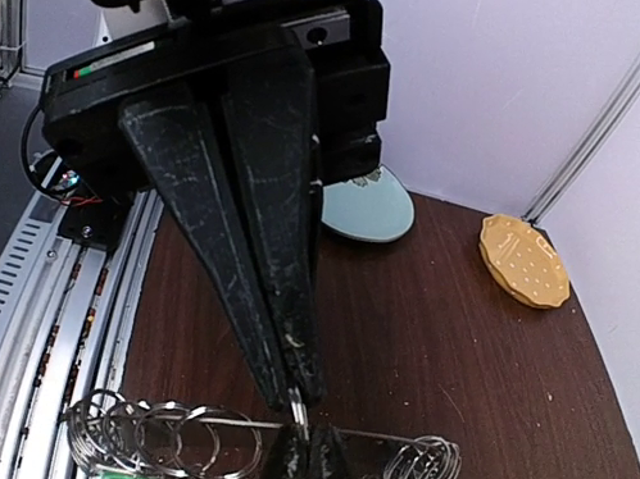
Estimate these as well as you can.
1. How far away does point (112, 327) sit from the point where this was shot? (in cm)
37.4 centimeters
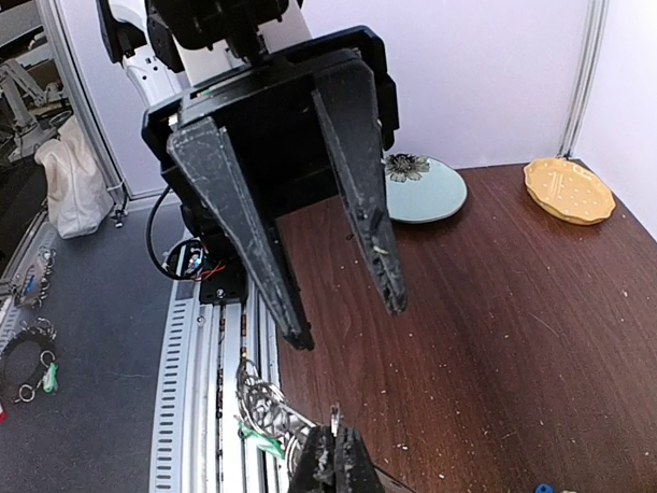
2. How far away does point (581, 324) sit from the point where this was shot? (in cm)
41.2 centimeters
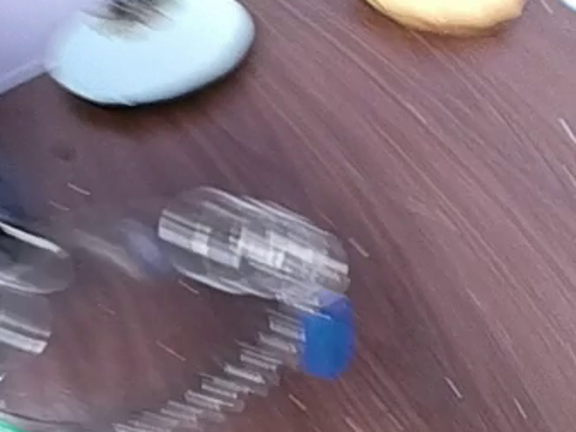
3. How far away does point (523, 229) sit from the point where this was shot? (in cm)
42.7 centimeters
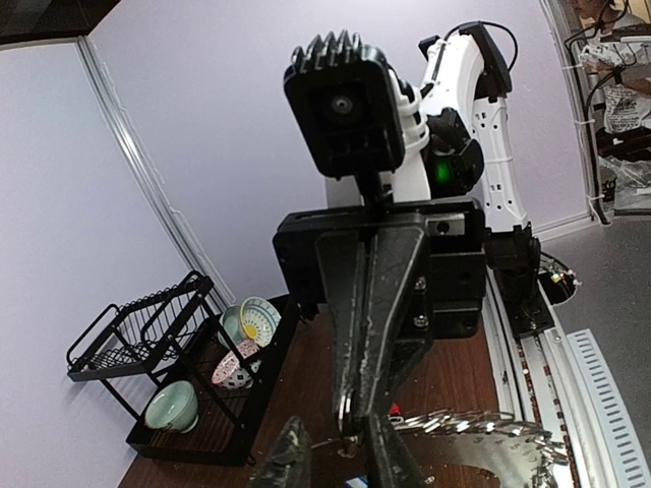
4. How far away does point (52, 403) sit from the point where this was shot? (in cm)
44.8 centimeters
